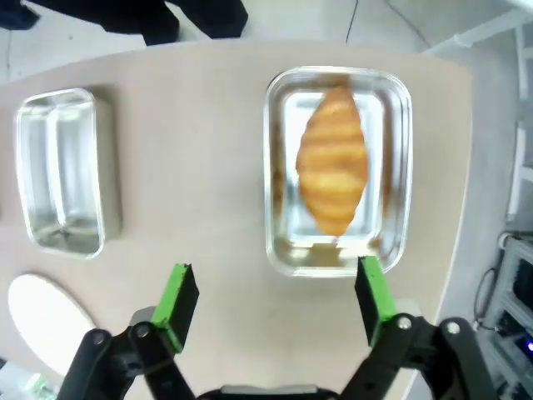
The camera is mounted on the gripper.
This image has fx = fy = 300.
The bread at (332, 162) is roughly 2.5 inches across.
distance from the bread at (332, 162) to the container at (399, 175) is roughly 2.6 inches
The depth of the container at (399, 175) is 10.2 inches.
